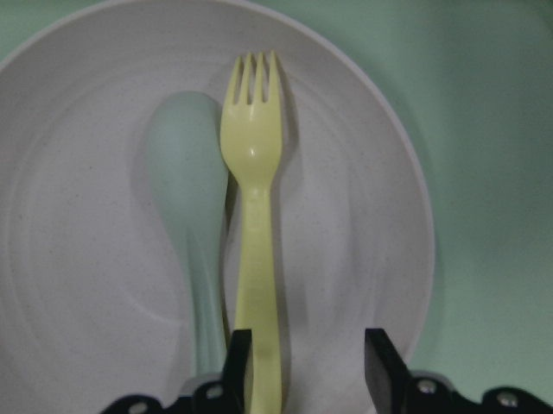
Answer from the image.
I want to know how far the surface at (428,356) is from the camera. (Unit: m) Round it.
0.18 meters
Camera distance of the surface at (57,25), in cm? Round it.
15 centimeters
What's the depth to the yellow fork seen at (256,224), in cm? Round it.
17 centimeters
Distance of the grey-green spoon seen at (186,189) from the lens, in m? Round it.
0.17 meters
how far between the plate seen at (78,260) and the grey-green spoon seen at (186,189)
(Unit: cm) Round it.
6 centimeters
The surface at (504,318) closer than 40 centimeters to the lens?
yes
